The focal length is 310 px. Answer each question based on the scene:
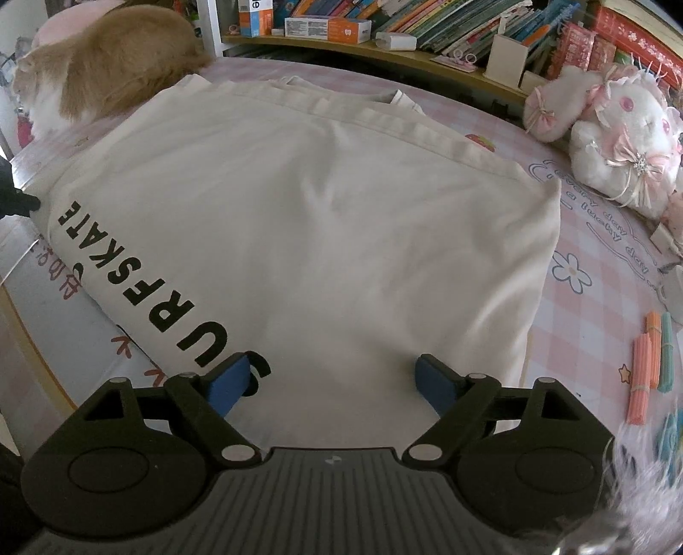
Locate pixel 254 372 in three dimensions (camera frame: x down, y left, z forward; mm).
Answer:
(45, 39, 156)

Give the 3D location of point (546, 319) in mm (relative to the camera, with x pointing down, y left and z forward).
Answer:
(24, -146, 179)

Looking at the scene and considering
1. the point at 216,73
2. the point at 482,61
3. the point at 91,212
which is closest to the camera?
the point at 91,212

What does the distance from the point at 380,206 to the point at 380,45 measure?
0.369 meters

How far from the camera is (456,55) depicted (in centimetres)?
37.9

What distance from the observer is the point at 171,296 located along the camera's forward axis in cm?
18.2

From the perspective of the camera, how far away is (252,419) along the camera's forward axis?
14.3cm

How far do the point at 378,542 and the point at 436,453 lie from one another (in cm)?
2.5

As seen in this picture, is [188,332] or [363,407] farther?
[188,332]

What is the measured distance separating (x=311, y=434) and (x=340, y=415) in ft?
0.056

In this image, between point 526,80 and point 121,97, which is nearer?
point 526,80

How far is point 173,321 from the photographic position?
0.171m

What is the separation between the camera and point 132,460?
1.85 inches

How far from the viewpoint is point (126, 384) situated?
7.4 cm

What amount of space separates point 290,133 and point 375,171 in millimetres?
101

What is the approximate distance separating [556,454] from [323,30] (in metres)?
0.591

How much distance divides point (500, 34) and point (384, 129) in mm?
289

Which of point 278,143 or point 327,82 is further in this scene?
point 327,82

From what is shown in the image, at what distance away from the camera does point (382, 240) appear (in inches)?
8.14

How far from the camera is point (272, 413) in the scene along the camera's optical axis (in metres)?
0.146

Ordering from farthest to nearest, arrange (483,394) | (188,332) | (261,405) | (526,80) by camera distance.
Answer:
(526,80) → (188,332) → (261,405) → (483,394)

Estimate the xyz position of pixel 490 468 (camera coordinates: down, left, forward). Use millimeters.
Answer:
(35, -31, 48)

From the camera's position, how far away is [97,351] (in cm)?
15.9
